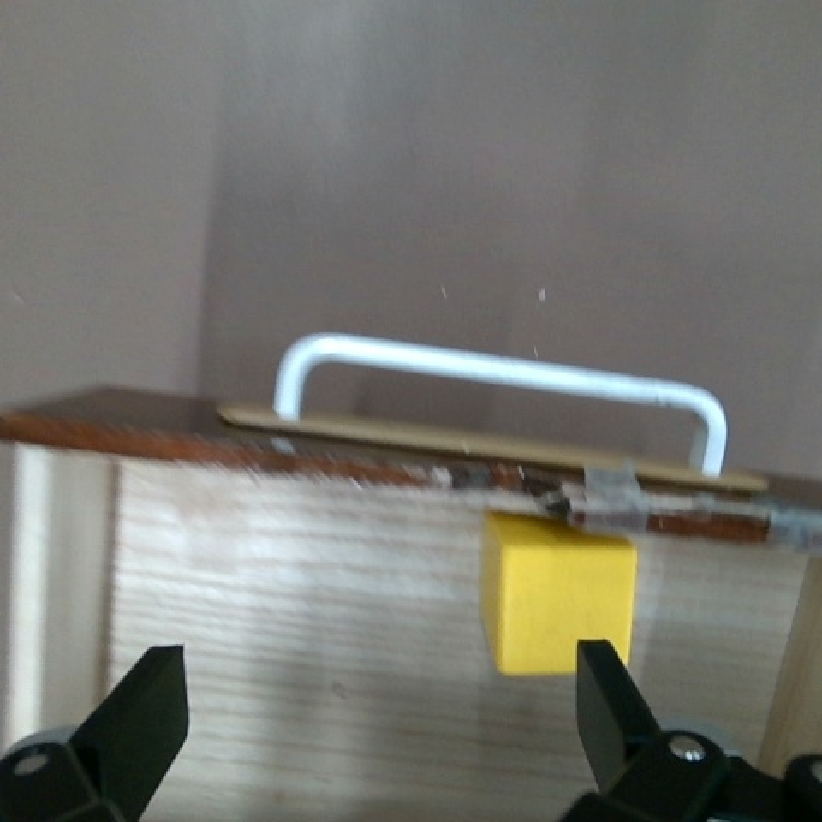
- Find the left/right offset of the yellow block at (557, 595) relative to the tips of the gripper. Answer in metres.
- right: 0.054 m
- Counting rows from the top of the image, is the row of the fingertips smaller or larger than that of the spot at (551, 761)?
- smaller
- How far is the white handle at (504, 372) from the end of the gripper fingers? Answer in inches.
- 4.3 in
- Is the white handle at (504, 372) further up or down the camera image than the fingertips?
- up
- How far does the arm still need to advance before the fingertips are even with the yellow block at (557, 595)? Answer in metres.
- 0.053 m
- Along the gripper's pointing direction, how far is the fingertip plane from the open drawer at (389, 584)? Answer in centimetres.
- 11.7 cm
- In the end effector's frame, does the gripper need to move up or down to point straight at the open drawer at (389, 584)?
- down
